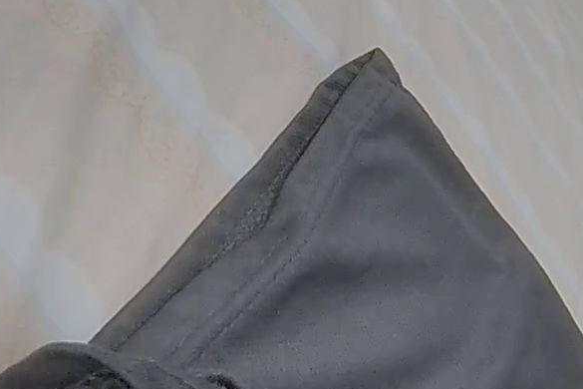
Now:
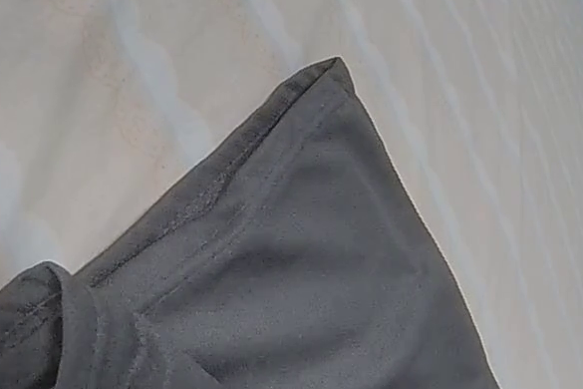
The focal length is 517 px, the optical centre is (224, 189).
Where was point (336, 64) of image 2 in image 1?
[376, 55]
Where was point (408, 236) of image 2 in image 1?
[486, 232]
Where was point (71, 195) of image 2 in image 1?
[99, 228]
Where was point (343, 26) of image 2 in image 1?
[375, 19]
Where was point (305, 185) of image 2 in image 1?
[365, 188]
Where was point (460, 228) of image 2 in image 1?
[539, 218]
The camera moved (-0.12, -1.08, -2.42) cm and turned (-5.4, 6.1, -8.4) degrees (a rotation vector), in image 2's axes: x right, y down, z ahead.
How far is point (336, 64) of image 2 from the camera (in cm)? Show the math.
Match in image 1: (376, 55)
Lens distortion: too large to triangulate
Depth by eye ≈ 25.4 cm
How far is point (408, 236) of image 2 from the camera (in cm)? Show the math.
Match in image 1: (486, 232)
Lens distortion: too large to triangulate
Depth by eye ≈ 26.9 cm
